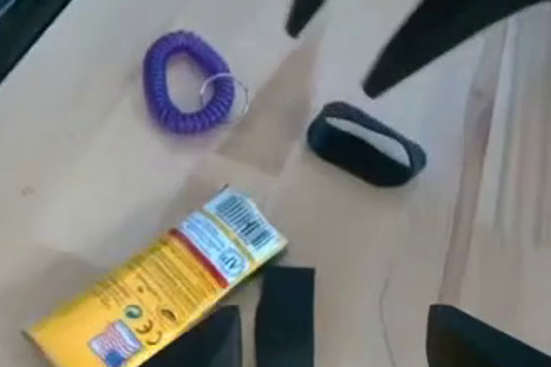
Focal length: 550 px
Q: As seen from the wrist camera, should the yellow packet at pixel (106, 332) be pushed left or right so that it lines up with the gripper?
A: right
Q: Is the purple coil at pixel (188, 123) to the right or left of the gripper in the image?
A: left
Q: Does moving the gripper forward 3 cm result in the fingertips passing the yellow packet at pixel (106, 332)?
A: nope
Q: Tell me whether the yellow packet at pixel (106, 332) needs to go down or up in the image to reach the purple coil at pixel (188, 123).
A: up
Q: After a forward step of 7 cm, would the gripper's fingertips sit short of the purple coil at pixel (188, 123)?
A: yep
